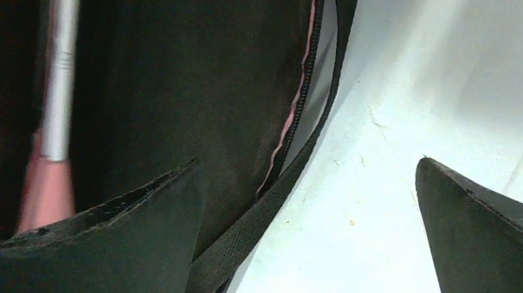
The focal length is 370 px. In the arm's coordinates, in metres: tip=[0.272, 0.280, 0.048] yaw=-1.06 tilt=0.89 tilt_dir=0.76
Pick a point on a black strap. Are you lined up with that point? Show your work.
Black strap: pixel (215, 264)
Where the gripper would land if lowered vertically: (333, 155)
Error right in the picture ~ -0.064 m
Error up in the picture ~ -0.059 m
Picture right, in the arm's axes = (cos(yaw), sin(yaw)) = (cos(-1.06), sin(-1.06)) = (0.489, -0.872)
Picture up, in the arm's axes = (-sin(yaw), cos(yaw)) = (0.872, 0.489)
Move = error right * picture right + error up * picture up = -0.064 * (0.489, -0.872) + (-0.059) * (0.872, 0.489) = (-0.083, 0.027) m
Goal = tip + move = (0.272, 0.280) + (-0.083, 0.027) = (0.189, 0.307) m
Distance to move = sqrt((-0.083)**2 + 0.027**2) = 0.087 m
Lined up (within 0.02 m)? 0.087 >= 0.02, so no
